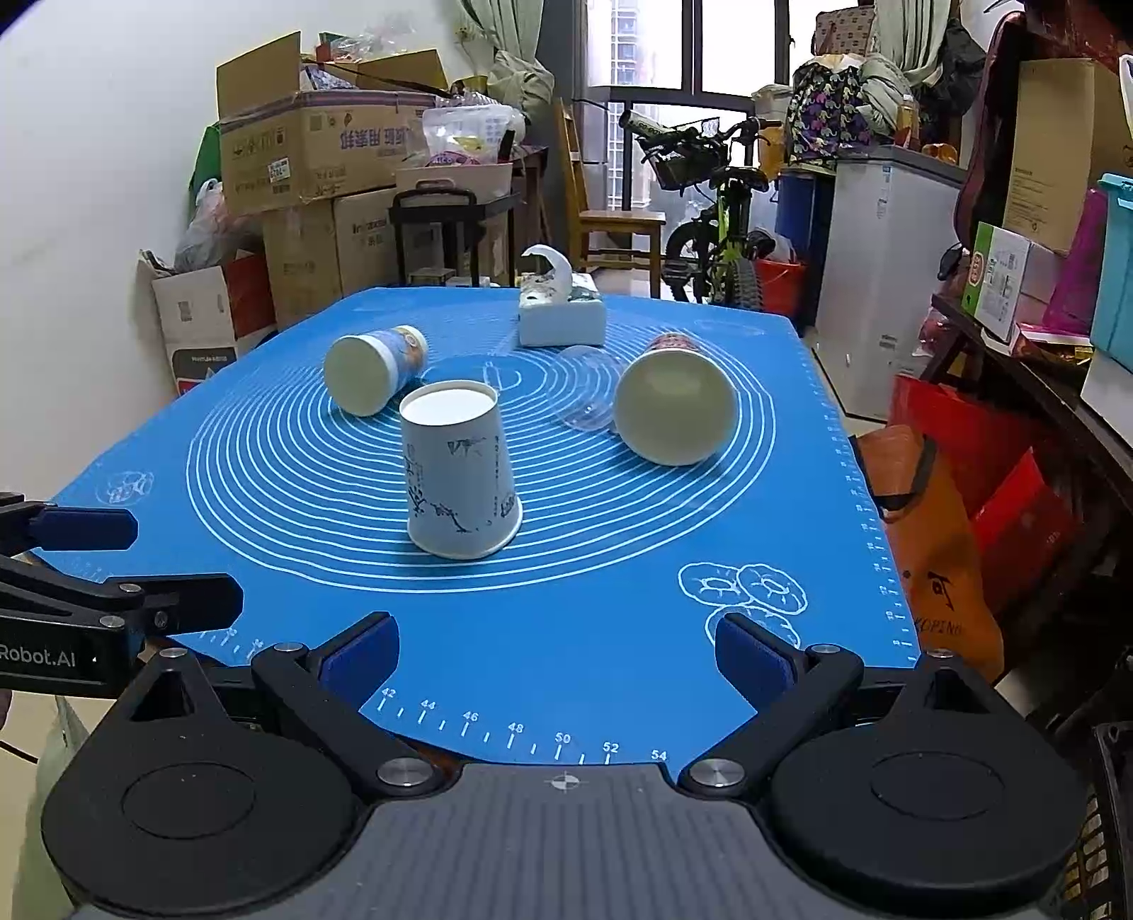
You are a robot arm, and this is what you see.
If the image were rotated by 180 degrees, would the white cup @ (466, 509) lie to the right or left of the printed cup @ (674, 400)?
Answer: right
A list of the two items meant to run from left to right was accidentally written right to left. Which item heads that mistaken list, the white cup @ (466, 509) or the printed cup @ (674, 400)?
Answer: the printed cup
